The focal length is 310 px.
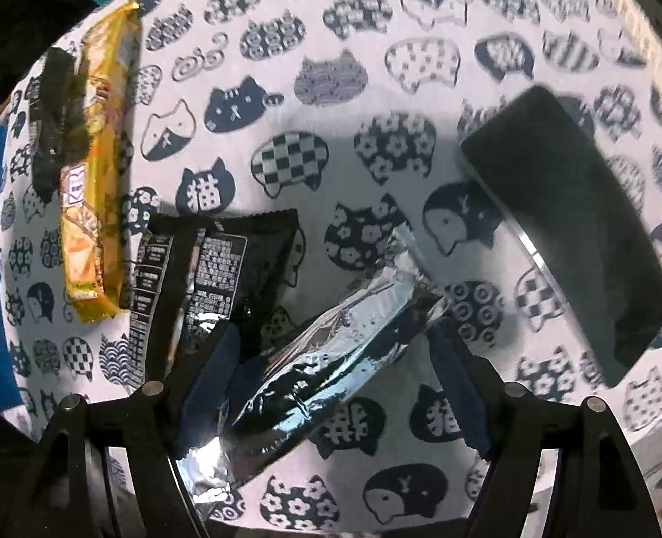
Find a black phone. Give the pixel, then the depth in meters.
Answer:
(570, 243), 0.117 meters

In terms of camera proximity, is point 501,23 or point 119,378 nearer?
point 501,23

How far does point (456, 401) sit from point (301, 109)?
150 mm

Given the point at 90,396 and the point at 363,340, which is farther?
the point at 90,396

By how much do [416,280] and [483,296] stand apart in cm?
4.2

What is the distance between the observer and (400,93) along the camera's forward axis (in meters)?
0.14

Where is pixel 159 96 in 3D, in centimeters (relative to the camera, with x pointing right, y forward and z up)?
(-11.4, 15.9, 11.1)

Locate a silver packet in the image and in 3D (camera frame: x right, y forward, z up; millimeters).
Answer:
(328, 354), at (-1, 108, -30)

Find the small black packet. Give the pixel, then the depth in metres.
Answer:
(207, 268), 0.125 metres

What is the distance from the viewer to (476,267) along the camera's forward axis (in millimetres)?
136

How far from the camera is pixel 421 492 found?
120 millimetres

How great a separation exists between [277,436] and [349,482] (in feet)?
0.20

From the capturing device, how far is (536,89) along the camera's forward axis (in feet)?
0.38

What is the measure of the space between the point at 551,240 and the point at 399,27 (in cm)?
14.1

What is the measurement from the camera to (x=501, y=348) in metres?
0.13

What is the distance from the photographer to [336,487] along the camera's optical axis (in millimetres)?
127

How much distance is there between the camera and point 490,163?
0.408ft

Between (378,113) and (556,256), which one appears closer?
(556,256)

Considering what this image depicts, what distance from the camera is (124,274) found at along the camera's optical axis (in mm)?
165

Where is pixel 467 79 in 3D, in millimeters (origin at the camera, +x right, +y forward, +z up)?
(72, 131, 99)
